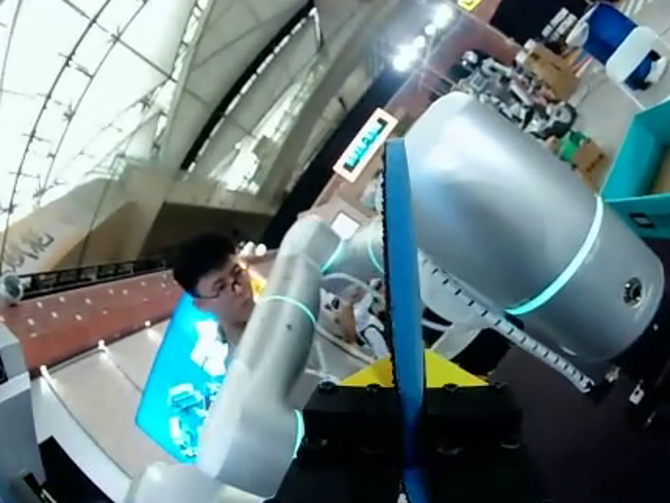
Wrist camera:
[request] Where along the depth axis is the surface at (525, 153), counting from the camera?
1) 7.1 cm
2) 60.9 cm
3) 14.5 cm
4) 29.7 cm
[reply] 3
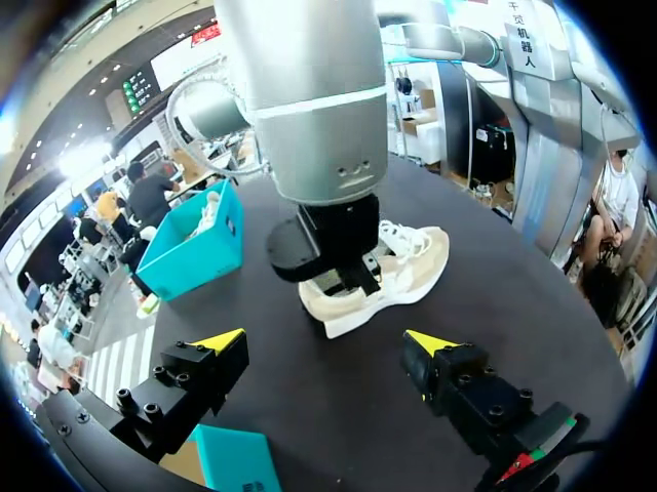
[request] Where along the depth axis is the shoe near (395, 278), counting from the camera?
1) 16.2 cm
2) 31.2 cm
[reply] 2
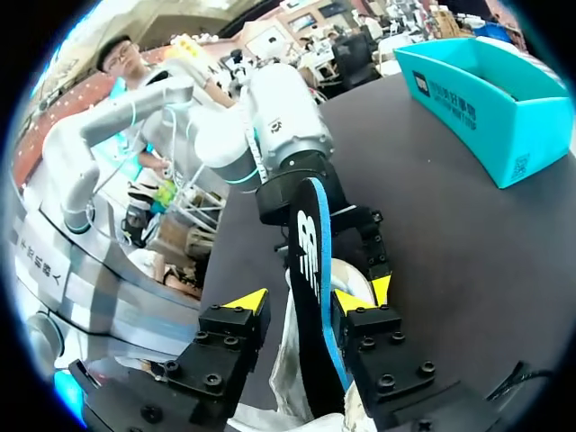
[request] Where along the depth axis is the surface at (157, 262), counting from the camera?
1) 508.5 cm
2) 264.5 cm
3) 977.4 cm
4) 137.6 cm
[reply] 4
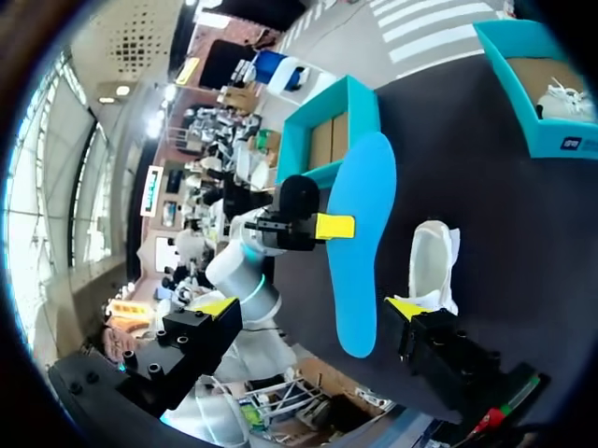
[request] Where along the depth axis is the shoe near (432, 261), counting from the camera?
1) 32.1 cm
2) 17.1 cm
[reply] 1
